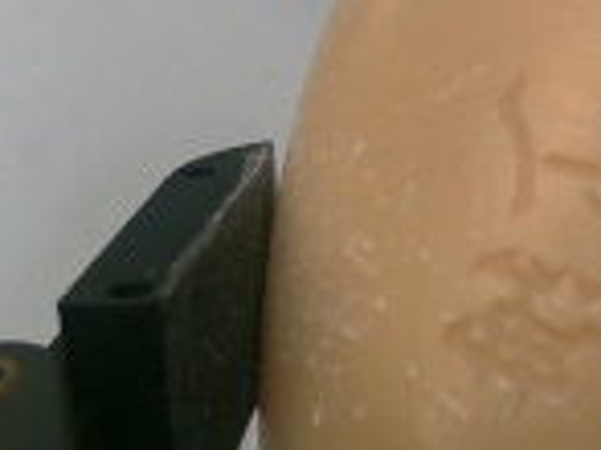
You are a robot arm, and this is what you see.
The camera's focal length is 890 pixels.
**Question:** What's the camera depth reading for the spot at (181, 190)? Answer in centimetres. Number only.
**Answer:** 9.5

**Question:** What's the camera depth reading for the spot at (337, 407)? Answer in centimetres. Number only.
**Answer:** 7.7

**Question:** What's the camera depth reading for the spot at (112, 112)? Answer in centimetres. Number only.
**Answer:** 20.7

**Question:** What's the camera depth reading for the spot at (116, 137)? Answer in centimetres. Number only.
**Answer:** 20.5

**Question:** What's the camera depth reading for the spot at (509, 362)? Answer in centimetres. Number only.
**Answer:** 7.2

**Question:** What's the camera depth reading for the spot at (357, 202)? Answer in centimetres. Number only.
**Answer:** 8.2

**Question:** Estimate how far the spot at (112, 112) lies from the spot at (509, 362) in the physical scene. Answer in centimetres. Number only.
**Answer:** 15.1

